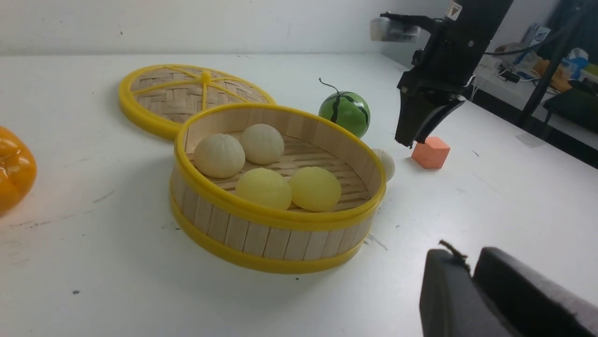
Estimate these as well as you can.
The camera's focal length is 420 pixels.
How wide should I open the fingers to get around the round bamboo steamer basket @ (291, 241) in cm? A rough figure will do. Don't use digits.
Twenty centimetres

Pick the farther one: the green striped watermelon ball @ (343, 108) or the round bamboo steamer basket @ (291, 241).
The green striped watermelon ball

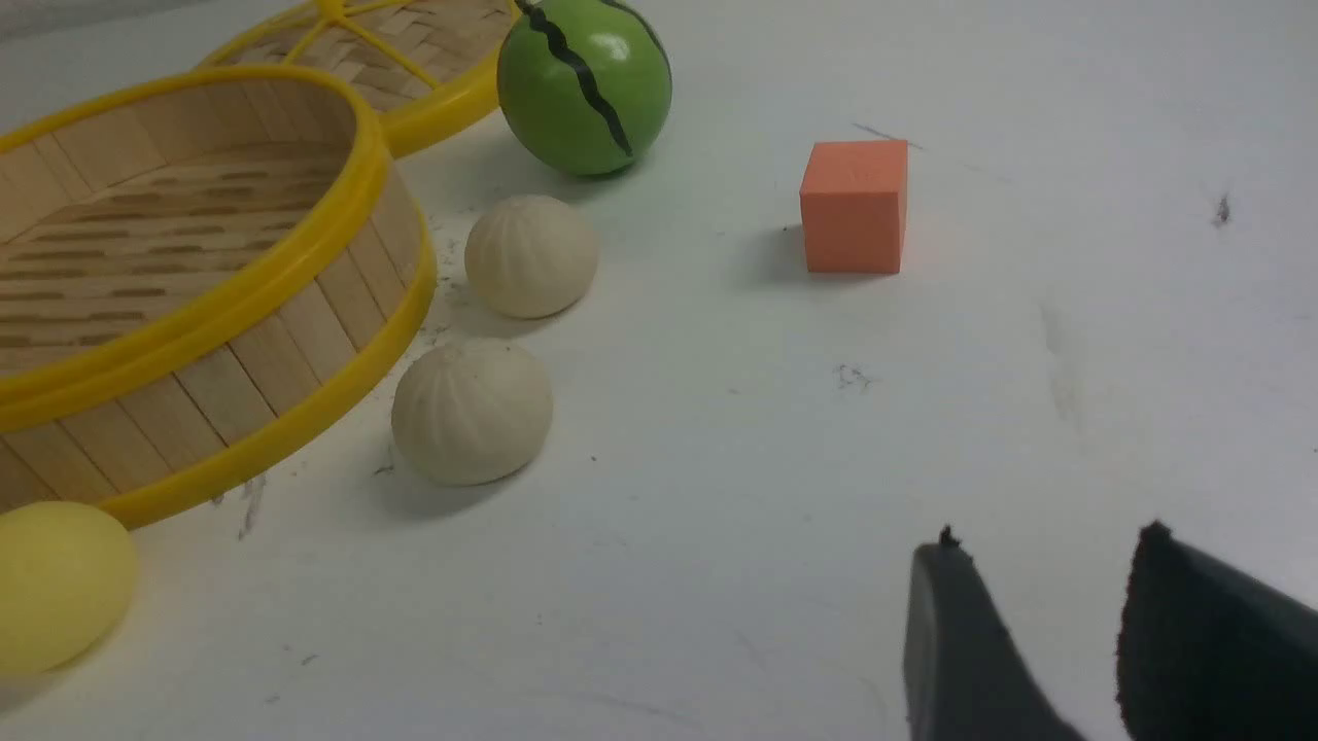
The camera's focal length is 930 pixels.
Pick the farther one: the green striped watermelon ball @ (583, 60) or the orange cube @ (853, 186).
The green striped watermelon ball

